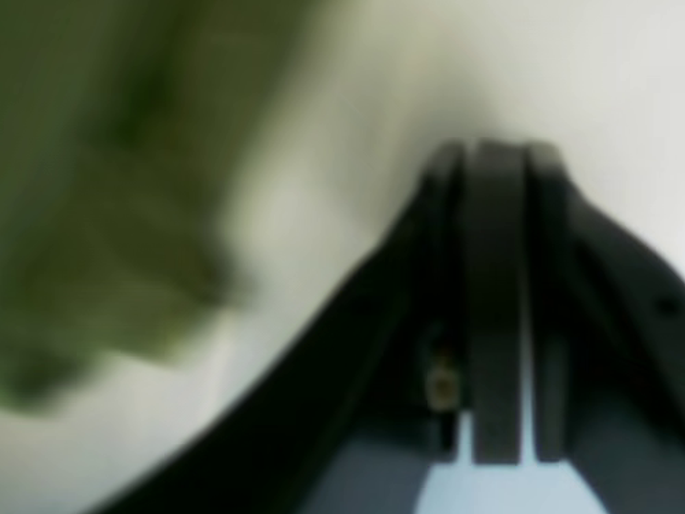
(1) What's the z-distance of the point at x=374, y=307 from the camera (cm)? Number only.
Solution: 8.5
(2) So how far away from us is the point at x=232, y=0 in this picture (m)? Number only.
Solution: 0.151
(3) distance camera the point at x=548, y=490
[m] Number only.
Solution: 0.133
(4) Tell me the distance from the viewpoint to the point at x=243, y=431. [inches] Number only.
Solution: 2.8
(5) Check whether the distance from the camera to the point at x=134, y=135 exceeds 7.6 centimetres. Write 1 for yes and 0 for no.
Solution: 1
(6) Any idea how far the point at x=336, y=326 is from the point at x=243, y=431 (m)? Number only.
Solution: 0.017
